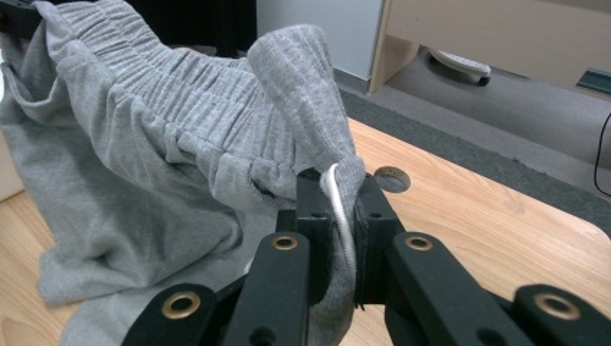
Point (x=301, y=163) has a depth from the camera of 0.127 m.
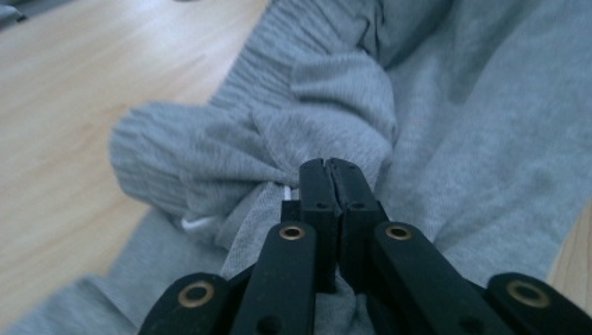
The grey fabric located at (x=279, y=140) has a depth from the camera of 0.121 m.
